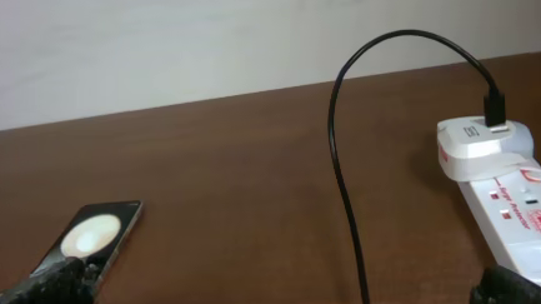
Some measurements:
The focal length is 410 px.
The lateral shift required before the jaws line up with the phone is 18.5 centimetres to the left.
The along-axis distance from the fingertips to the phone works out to 23.7 centimetres.
